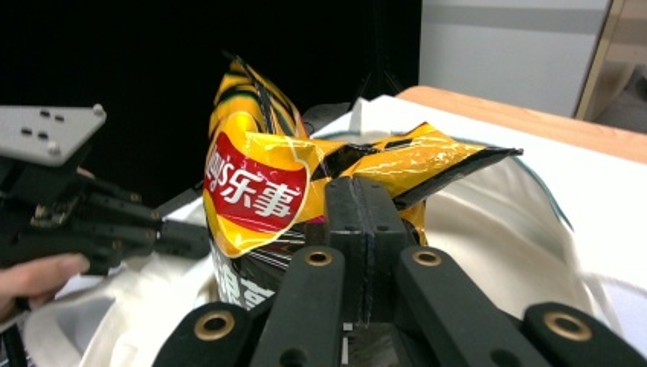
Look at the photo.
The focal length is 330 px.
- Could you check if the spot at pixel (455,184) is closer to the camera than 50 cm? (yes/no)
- yes
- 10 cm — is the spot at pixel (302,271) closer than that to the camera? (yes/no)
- yes
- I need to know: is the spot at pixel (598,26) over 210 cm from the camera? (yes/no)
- no
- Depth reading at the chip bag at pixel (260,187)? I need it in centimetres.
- approx. 12.0 cm
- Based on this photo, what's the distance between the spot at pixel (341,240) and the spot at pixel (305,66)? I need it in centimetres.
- approx. 144.9 cm
